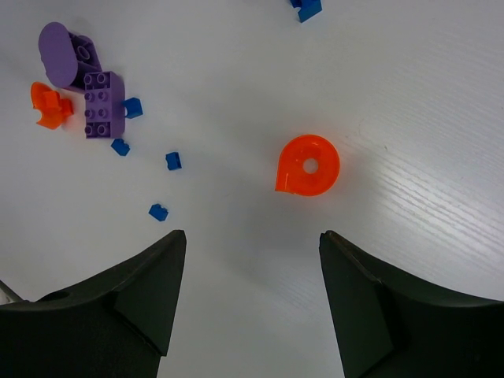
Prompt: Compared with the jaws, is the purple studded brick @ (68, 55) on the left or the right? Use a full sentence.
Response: To center on the purple studded brick @ (68, 55), the arm must translate left.

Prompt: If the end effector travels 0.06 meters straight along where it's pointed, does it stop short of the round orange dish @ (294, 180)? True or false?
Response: True

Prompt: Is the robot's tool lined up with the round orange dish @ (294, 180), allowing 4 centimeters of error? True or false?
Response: False

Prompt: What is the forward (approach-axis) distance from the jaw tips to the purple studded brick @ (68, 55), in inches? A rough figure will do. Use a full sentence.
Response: In the gripper's forward direction, the gap from the tips to the purple studded brick @ (68, 55) measures 8 inches.

